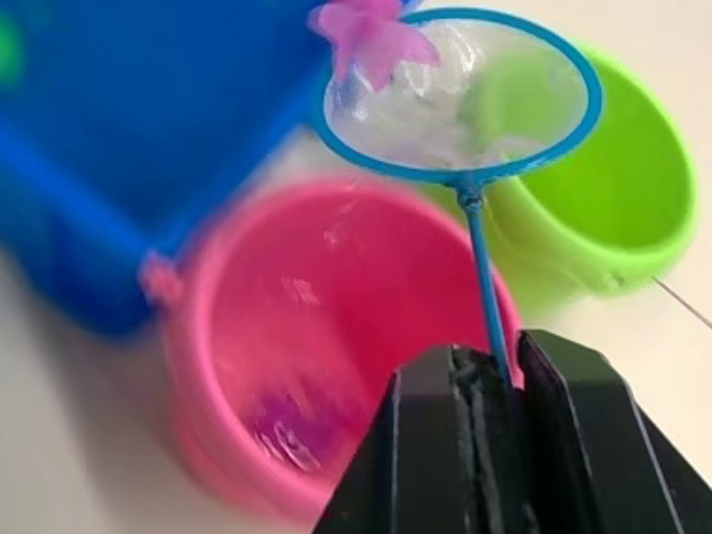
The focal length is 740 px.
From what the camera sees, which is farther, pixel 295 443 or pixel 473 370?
pixel 295 443

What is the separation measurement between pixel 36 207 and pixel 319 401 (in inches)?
4.50

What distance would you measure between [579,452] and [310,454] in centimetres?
21.4

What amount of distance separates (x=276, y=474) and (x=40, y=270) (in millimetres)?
123

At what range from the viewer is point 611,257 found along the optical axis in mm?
281

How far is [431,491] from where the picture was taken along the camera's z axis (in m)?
0.061

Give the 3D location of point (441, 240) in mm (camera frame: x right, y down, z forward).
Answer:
(30, -9, 254)

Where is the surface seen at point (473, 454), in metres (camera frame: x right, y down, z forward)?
(0.011, 0.018, 0.068)

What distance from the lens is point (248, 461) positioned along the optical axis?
0.686ft

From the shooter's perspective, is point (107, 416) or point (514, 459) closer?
point (514, 459)

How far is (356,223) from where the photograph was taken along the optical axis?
0.255 meters

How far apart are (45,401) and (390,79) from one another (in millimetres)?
166

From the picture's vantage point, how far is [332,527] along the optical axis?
64mm

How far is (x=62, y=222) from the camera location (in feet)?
0.785

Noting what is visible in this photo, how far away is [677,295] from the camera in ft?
1.327

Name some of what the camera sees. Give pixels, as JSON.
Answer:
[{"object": "pink fish", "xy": [370, 23]}]

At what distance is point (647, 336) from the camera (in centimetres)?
37.5
